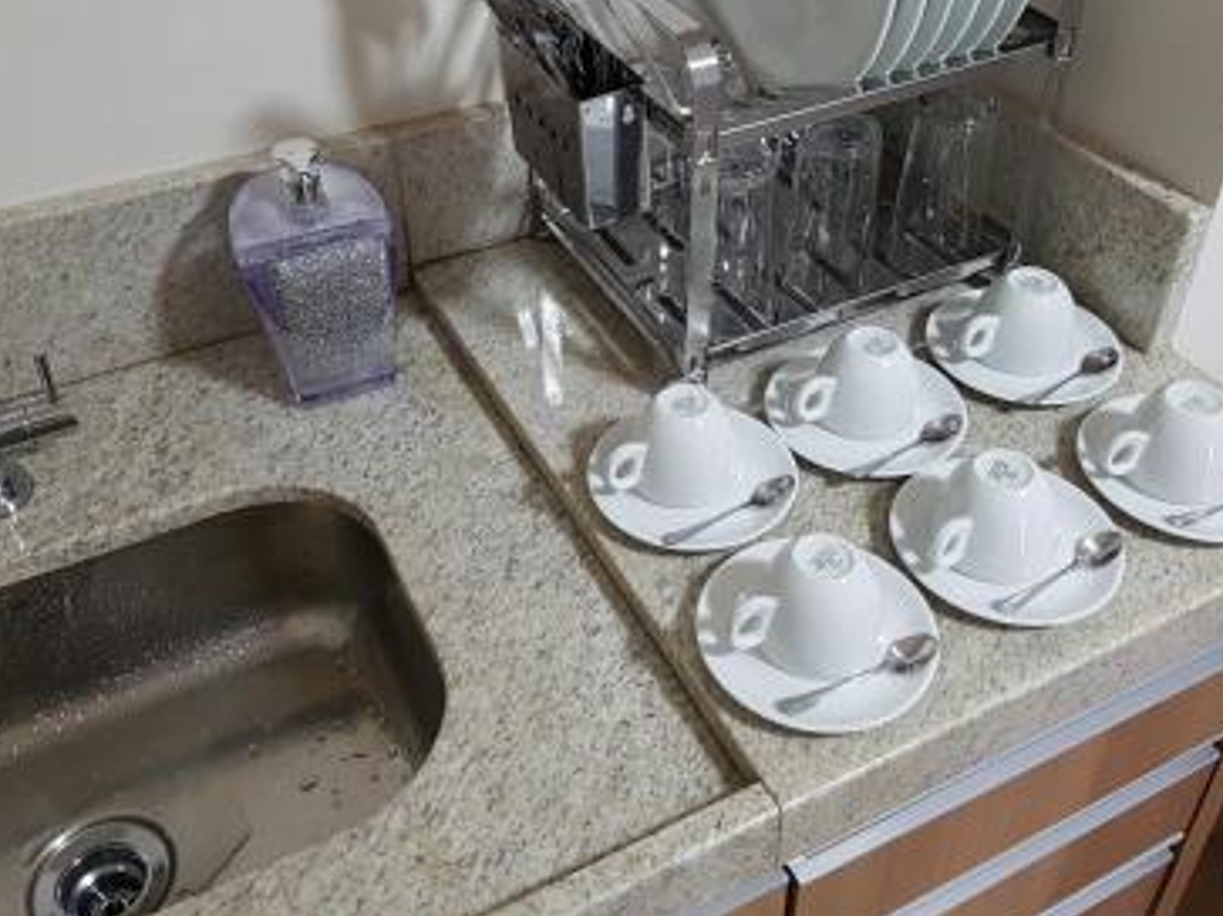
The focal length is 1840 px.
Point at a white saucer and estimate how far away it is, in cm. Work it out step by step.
Pixel: (779, 681)
Opposite edges: (695, 621), (928, 681)
Span in the image = √((928 - 695)² + (681 - 621)²) = 241 px
True span ≈ 13.4 cm
Distance = focal length · true span / span in the image = 1840 · 13.4 / 241 = 102.3 cm
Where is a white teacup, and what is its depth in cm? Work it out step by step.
Pixel: (817, 611)
Opposite edges: (739, 648), (877, 580)
Span in the image = √((877 - 739)² + (648 - 580)²) = 154 px
True span ≈ 8.5 cm
Distance = focal length · true span / span in the image = 1840 · 8.5 / 154 = 101.6 cm
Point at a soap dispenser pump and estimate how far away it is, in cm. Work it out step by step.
Pixel: (318, 271)
Opposite edges: (284, 143), (348, 395)
Span in the image = √((348 - 284)² + (395 - 143)²) = 260 px
True span ≈ 17.2 cm
Distance = focal length · true span / span in the image = 1840 · 17.2 / 260 = 121.7 cm
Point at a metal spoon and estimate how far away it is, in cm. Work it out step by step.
Pixel: (891, 661)
Opposite edges: (779, 708), (938, 641)
Span in the image = √((938 - 779)² + (708 - 641)²) = 173 px
True span ≈ 9.6 cm
Distance = focal length · true span / span in the image = 1840 · 9.6 / 173 = 102.1 cm
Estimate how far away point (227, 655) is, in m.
1.250
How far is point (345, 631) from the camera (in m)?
1.251
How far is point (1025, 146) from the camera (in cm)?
131.4
